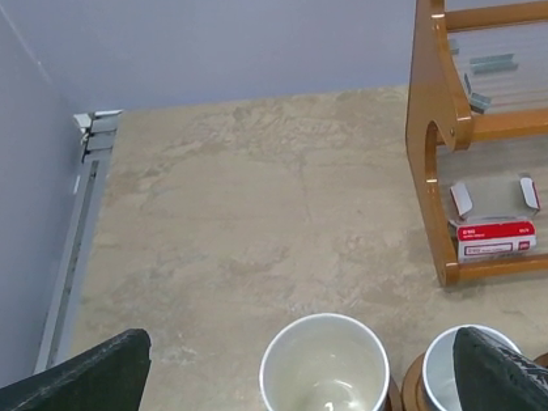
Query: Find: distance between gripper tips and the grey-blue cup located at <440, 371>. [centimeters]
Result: About 22.4cm straight-line.
